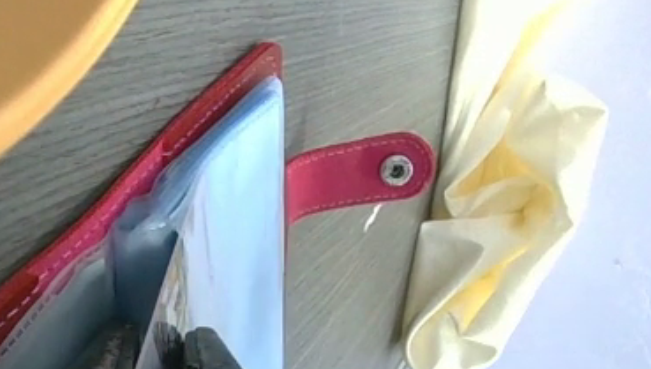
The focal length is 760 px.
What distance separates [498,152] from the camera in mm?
520

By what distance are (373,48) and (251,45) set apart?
12.3cm

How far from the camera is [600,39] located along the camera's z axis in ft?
2.063

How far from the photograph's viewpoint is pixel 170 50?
0.148m

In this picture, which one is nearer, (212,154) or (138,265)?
(138,265)

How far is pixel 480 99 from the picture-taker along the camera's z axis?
517 mm

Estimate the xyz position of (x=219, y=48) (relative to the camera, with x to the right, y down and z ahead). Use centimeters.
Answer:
(-2.4, -3.0, 17.0)

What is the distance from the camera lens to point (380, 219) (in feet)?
1.257

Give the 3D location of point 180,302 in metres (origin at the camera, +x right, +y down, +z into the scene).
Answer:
(-0.028, 0.023, 0.146)

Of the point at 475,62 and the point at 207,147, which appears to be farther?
the point at 475,62

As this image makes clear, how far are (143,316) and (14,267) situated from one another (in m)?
0.033

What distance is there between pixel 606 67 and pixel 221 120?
1.706ft

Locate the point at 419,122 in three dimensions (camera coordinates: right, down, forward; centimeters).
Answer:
(4.8, -3.3, 43.3)

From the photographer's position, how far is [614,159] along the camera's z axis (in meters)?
0.645

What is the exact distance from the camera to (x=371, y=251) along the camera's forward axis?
0.381m

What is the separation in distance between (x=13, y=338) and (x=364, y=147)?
0.141 metres

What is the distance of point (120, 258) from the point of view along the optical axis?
13.5cm

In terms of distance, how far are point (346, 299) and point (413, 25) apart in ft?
0.418

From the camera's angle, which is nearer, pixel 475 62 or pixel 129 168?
pixel 129 168

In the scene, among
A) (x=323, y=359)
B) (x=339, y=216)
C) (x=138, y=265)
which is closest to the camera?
(x=138, y=265)

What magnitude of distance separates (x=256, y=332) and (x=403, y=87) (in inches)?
7.85

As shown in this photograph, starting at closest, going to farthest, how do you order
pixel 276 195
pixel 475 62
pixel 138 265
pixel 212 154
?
pixel 138 265 → pixel 212 154 → pixel 276 195 → pixel 475 62

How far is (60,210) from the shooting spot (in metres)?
0.120
